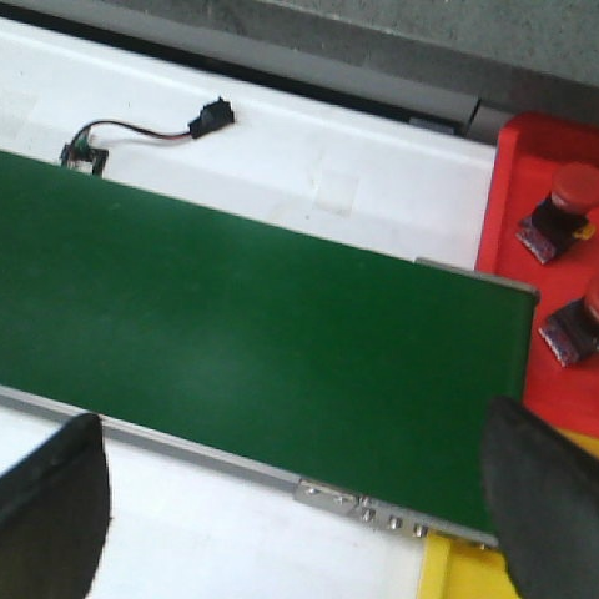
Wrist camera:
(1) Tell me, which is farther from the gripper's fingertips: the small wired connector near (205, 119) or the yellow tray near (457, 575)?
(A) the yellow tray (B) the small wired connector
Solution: (B) the small wired connector
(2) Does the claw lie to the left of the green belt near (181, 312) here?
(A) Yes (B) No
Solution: (B) No
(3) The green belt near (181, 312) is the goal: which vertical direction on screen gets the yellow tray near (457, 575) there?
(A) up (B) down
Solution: (A) up
